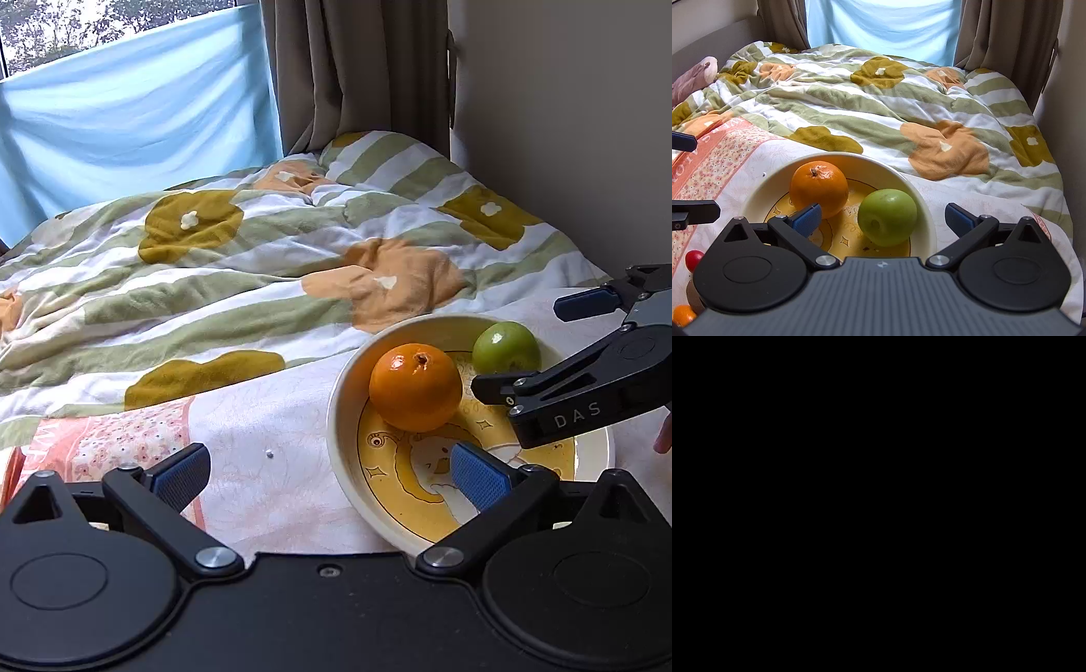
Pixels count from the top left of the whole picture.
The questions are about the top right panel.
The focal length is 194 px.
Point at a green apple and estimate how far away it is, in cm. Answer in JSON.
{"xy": [887, 217], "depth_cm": 15.3}
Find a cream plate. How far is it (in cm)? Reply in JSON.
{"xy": [757, 185], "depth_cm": 18.3}
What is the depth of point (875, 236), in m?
0.157
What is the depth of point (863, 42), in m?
1.233
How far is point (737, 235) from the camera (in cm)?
6.8
